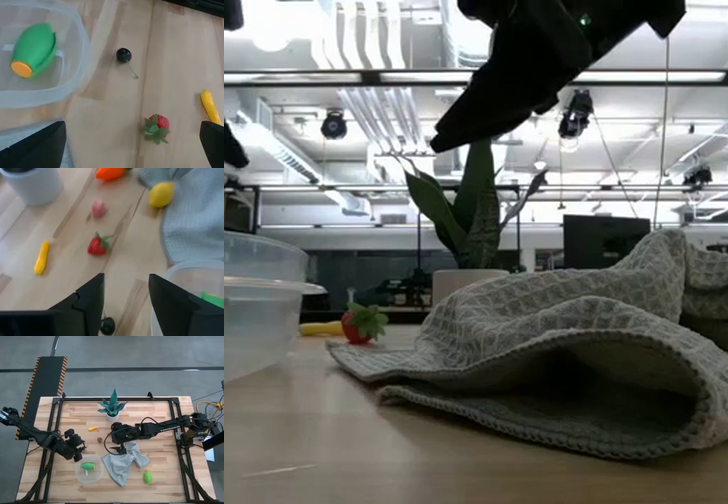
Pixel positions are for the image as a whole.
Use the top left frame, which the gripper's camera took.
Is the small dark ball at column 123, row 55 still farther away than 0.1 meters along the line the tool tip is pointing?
Yep
